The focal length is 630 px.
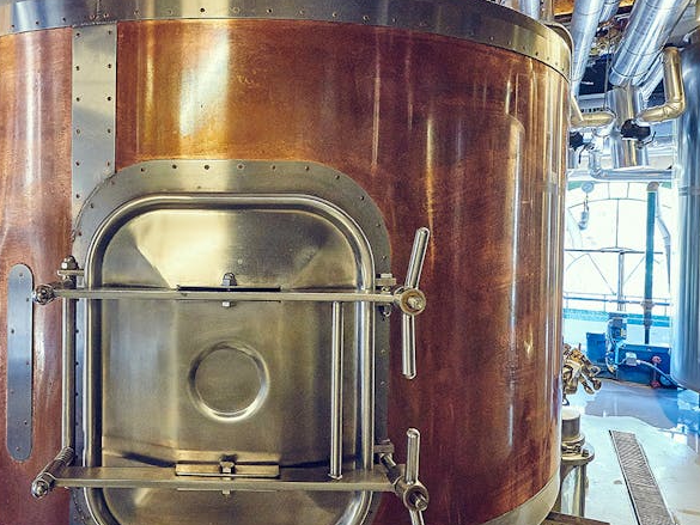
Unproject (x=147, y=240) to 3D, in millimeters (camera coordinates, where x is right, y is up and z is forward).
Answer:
(-517, 55, 1538)

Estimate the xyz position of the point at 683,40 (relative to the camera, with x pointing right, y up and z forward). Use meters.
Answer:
(3.28, 2.28, 7.12)

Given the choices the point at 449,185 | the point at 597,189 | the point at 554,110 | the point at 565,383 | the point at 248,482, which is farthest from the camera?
the point at 597,189

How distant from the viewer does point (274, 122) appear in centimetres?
159

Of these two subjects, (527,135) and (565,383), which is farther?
(565,383)

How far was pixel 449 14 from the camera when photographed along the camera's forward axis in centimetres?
177

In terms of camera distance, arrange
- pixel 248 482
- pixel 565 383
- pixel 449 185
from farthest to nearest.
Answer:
1. pixel 565 383
2. pixel 449 185
3. pixel 248 482

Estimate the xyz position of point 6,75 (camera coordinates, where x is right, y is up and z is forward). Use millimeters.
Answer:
(-966, 527, 1613)

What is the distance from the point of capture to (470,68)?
183 centimetres

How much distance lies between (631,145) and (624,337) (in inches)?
172

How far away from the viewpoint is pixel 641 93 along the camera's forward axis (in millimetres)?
7057

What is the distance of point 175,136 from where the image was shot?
61.2 inches

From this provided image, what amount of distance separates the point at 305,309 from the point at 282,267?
0.40 ft

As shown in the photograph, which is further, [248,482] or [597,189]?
[597,189]

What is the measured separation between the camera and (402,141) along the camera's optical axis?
5.61 feet

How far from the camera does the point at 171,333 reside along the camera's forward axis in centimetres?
156

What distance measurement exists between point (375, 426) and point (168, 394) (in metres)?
0.55

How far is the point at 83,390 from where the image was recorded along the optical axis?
151cm

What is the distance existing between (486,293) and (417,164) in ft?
1.45

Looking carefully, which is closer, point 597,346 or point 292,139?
point 292,139

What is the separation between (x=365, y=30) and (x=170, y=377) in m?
1.03

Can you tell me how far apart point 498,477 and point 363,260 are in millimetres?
876

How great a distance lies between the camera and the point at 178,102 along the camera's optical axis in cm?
155
